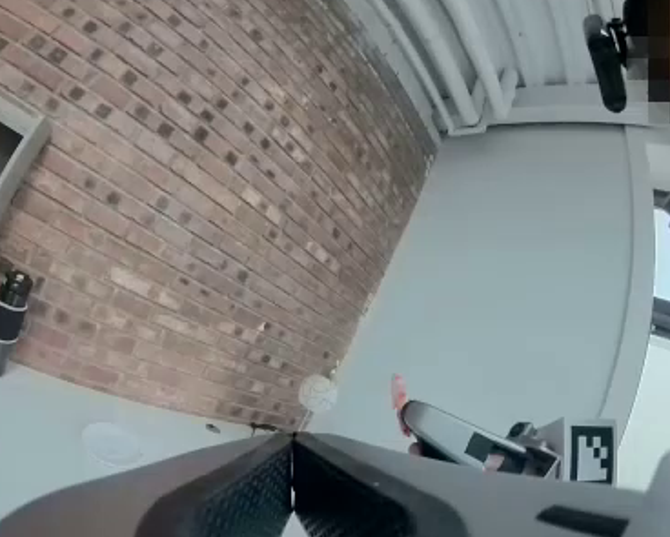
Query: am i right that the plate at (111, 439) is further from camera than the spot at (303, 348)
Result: no
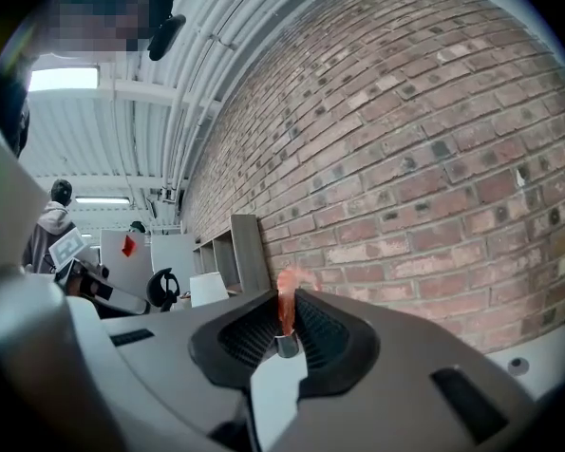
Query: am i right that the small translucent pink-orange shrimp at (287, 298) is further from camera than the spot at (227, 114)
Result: no
